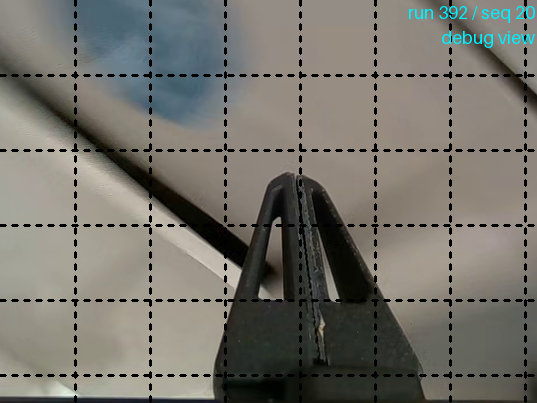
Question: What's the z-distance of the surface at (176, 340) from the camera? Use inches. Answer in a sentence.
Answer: It's 13.8 inches away.

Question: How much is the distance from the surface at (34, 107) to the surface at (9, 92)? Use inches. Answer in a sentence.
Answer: It's about 0.6 inches.

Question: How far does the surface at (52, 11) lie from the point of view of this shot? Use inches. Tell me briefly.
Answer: Somewhere near 6.8 inches.

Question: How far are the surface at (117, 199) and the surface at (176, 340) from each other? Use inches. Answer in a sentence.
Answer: My estimate is 6.8 inches.

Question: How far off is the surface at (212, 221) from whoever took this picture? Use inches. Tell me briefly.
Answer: Looks like 9.4 inches.

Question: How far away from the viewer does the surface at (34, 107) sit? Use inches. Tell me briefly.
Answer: Somewhere near 8.7 inches.

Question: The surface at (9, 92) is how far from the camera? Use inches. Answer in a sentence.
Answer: It's about 8.6 inches away.

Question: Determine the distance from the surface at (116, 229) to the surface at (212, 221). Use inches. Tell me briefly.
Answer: Just about 2.8 inches.

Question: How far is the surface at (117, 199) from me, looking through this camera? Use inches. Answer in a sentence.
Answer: That's 9.4 inches.

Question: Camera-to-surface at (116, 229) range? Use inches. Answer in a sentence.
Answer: Its depth is about 10.1 inches.

